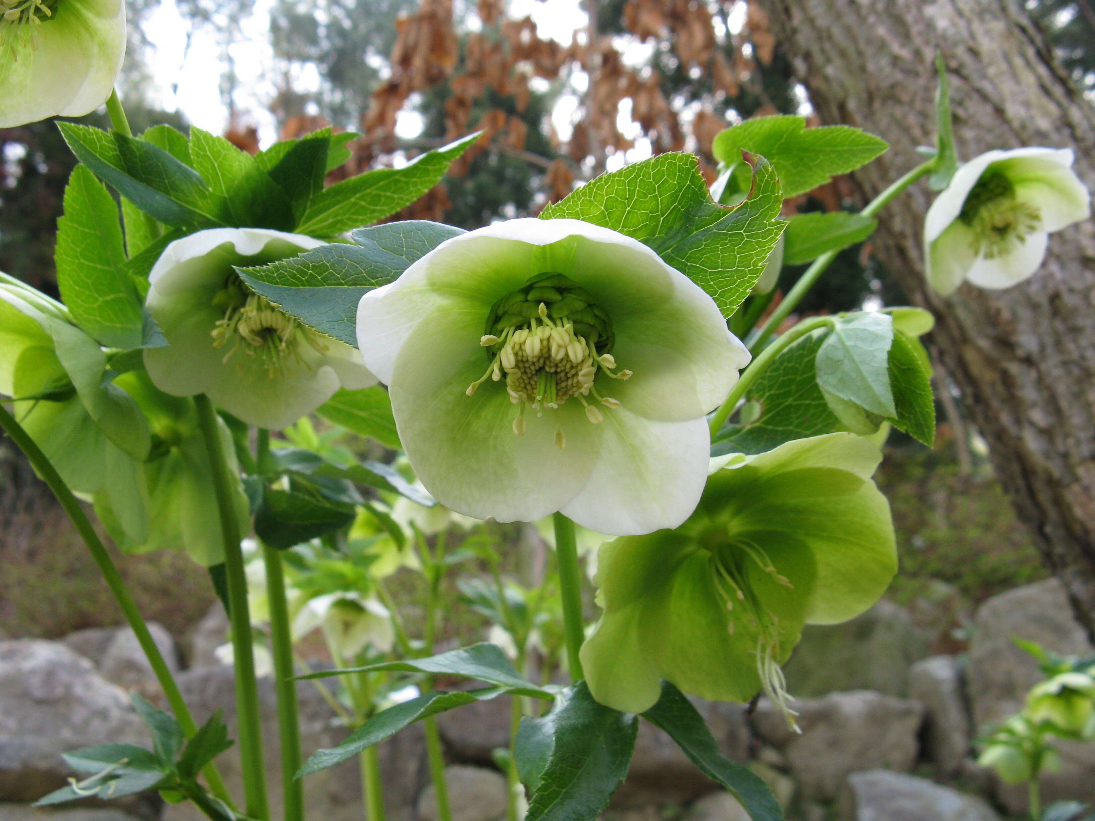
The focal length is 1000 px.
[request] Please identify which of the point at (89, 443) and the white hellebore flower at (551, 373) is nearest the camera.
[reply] The white hellebore flower at (551, 373).
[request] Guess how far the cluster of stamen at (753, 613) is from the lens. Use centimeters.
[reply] 19.8 centimeters.
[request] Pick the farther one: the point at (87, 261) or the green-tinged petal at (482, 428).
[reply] The point at (87, 261).
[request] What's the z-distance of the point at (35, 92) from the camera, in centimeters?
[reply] 19.3 centimeters.
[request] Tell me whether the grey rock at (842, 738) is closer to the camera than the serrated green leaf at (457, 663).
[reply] No.
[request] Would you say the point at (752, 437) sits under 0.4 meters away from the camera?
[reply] Yes.
